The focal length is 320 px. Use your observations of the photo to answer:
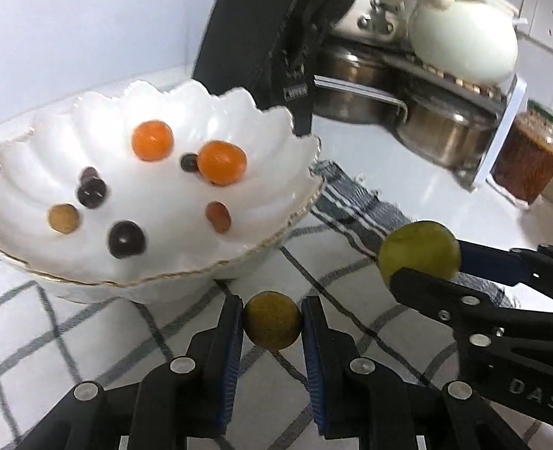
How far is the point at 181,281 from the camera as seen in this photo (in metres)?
0.151

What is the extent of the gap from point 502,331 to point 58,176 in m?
0.353

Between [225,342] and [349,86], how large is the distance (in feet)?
1.349

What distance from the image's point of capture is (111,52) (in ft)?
1.064

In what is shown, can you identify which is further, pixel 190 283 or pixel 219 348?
pixel 190 283

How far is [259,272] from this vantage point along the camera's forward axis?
0.242 m

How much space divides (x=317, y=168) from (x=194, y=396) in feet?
0.989

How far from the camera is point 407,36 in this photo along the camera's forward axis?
395mm

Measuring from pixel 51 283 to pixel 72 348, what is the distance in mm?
65

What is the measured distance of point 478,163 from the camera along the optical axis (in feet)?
1.375

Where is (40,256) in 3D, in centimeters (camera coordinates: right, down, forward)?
(-16.9, 2.3, 18.5)

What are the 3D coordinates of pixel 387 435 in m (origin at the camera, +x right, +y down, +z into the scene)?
(0.023, 0.043, 0.053)

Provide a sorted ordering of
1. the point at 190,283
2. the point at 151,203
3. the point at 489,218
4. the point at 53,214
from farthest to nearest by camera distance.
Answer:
the point at 489,218, the point at 151,203, the point at 53,214, the point at 190,283

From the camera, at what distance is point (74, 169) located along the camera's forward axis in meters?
0.278

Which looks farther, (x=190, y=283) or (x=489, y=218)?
(x=489, y=218)

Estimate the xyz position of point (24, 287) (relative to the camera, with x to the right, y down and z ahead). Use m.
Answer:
(-0.194, 0.048, 0.191)

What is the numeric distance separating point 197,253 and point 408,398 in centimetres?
19.6

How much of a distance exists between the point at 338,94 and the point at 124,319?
1.326 feet

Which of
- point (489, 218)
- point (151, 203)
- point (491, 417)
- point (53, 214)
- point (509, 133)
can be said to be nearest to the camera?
point (491, 417)

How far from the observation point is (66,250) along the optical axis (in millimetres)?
212

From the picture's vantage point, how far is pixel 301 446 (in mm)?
151

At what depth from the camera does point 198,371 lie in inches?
2.96

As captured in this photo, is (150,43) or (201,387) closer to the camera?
(201,387)
